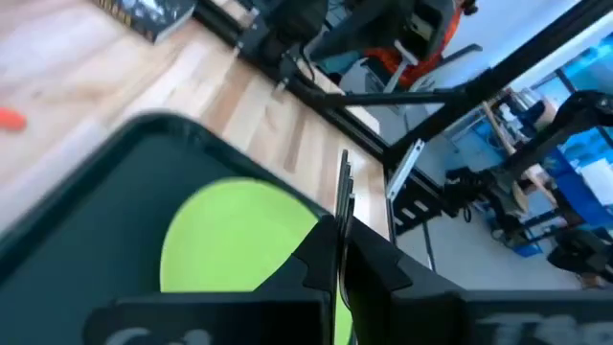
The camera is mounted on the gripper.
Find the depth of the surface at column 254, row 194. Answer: It's roughly 0.405m from the lens.
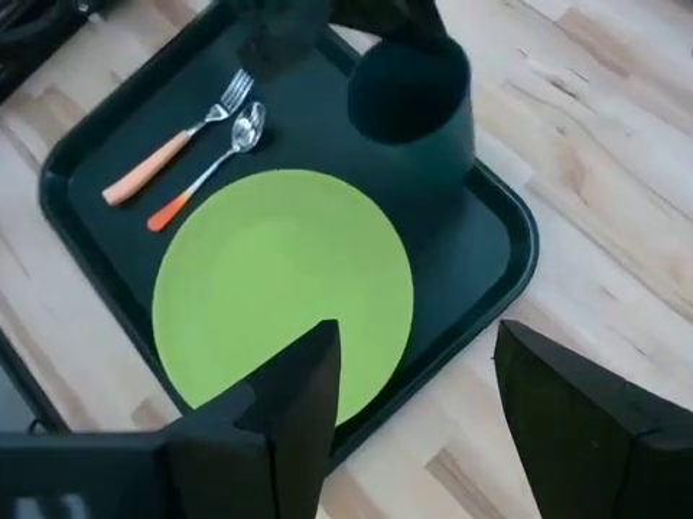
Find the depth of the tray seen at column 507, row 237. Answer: It's roughly 0.415m from the lens.
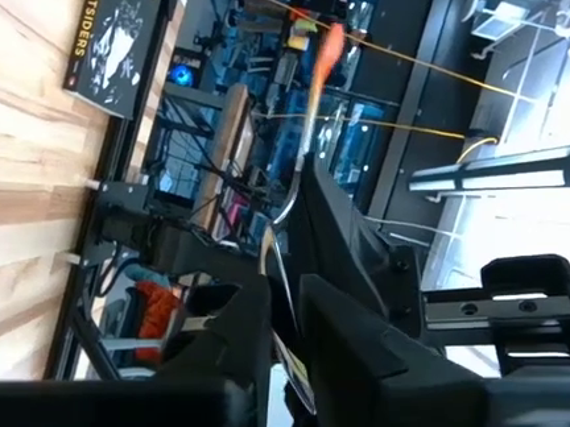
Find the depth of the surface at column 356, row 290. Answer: It's roughly 0.159m from the lens.
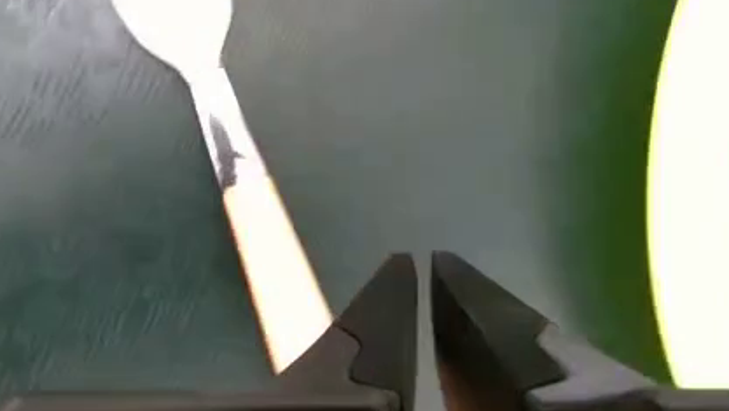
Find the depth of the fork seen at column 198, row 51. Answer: It's roughly 0.117m from the lens.
